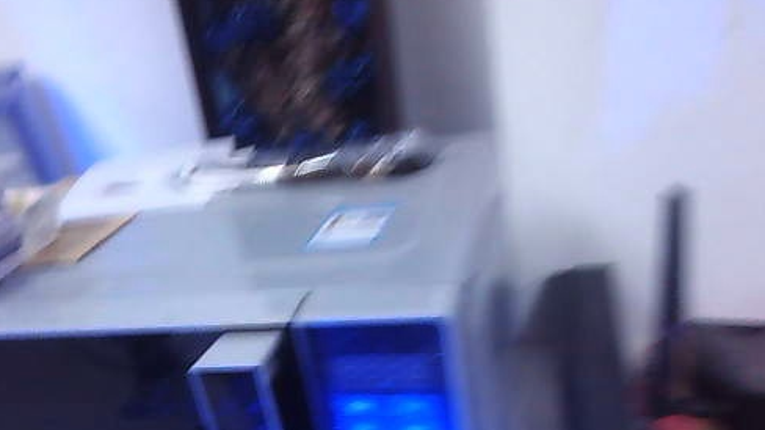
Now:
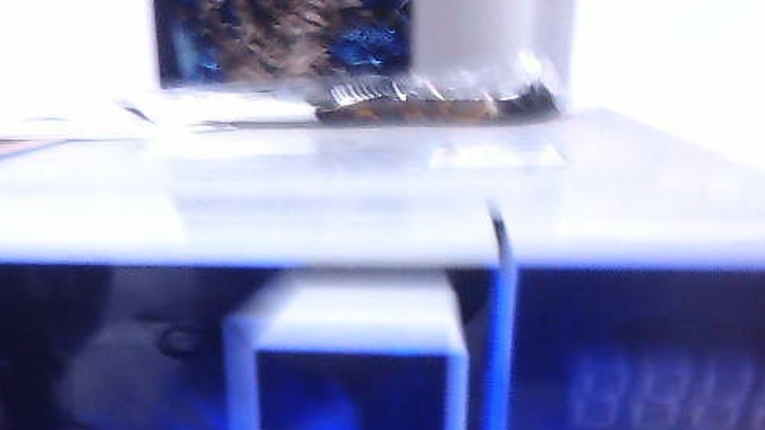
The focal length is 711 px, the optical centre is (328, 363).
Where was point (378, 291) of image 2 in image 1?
[241, 342]
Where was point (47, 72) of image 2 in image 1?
[128, 97]
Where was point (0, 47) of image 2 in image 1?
[92, 82]
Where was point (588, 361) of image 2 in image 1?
[336, 358]
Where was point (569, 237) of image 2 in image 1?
[320, 311]
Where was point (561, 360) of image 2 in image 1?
[326, 357]
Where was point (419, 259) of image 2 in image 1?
[263, 324]
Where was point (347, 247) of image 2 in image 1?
[237, 320]
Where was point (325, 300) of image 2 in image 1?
[221, 348]
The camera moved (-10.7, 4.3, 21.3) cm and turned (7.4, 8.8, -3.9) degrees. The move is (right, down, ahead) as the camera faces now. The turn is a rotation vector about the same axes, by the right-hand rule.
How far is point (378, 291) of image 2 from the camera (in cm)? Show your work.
Match in image 1: (241, 342)
Lens distortion: small
With the camera's turn undone = (241, 342) rotated by (-7.4, -8.8, 3.9) degrees = (125, 425)
Parallax in x = 125 - 378 = -253 px
Pixels from centre = 125 - 328 = -203 px
Depth = (focal length × move right - pixels from centre × move ahead) / parallax = (711 × (-10.7) - (-203) × 21.3) / (-253) = (-7607.7 - (-4323.9)) / (-253) = -3283.8 / (-253) = 13.0 cm
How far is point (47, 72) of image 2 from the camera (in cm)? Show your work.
Match in image 1: (128, 97)
Lens distortion: small
With the camera's turn undone = (128, 97) rotated by (-7.4, -8.8, 3.9) degrees = (31, 169)
Parallax in y = 169 - 72 = 97 px
Pixels from centre = 169 - 363 = -194 px
Depth = (focal length × move down - pixels from centre × move ahead) / parallax = (711 × 4.3 - (-194) × 21.3) / 97 = (3057.3 - (-4132.2)) / 97 = 7189.5 / 97 = 74.1 cm
